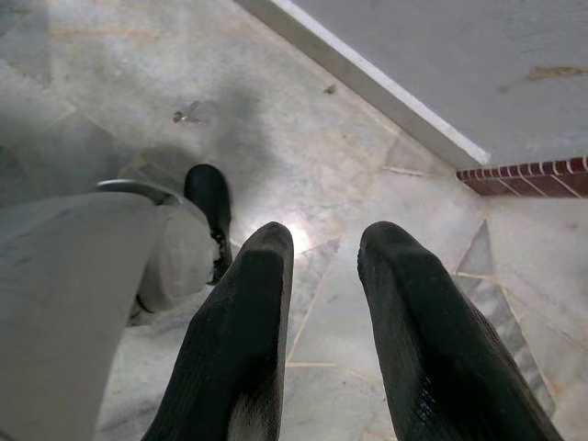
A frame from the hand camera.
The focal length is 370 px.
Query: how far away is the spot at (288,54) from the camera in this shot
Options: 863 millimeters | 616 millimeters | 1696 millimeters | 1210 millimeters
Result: 616 millimeters
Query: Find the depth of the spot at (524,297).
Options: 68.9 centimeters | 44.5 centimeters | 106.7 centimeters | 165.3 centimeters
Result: 68.9 centimeters
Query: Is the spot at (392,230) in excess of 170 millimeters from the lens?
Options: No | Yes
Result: No
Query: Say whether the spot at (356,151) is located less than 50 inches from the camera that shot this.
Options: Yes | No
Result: Yes
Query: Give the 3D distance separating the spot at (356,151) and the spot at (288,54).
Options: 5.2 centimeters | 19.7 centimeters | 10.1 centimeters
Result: 19.7 centimeters
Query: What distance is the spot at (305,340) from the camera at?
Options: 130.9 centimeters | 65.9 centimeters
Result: 65.9 centimeters
